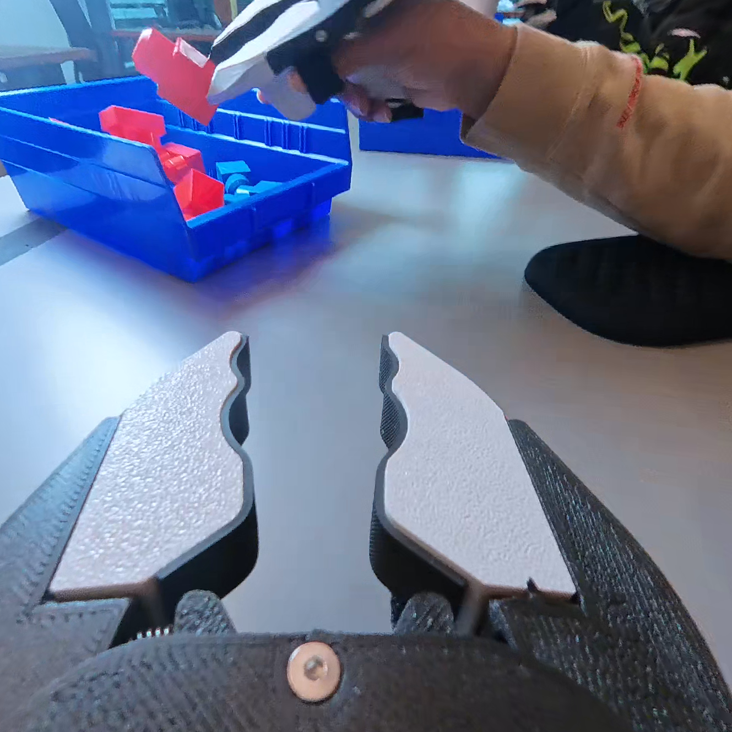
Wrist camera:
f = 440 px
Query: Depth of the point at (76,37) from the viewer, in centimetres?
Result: about 303.5 cm
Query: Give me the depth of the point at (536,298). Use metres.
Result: about 0.352 m
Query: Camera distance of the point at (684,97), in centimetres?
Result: about 31.3 cm
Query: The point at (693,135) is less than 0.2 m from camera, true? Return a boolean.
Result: false
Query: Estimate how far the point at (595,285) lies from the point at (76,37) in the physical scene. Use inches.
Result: about 167.6 in
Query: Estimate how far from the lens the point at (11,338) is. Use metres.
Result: about 0.267 m
